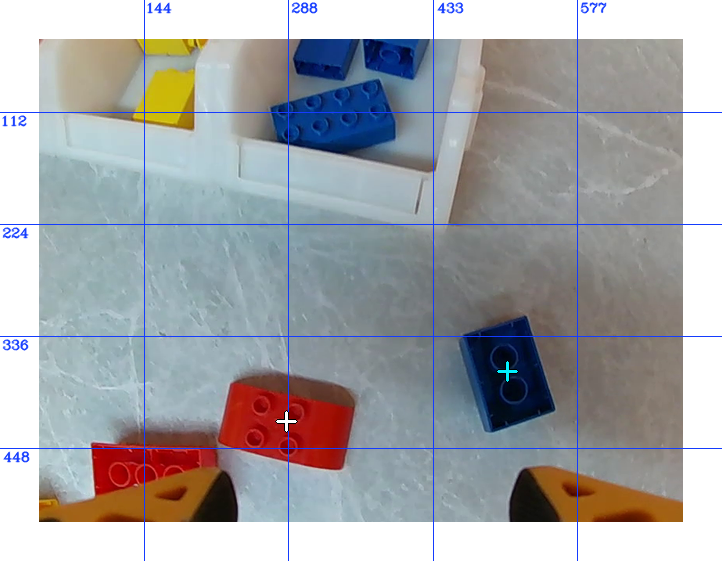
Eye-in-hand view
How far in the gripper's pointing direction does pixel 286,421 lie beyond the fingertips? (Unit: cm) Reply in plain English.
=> Along the gripper's pointing direction, pixel 286,421 lies ahead of the fingertips by 10.1 centimeters.
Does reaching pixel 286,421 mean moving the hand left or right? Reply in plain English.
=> Horizontally, pixel 286,421 is offset from the gripper to the left.
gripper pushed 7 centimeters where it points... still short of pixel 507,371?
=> Yes
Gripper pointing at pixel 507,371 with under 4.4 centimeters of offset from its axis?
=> No
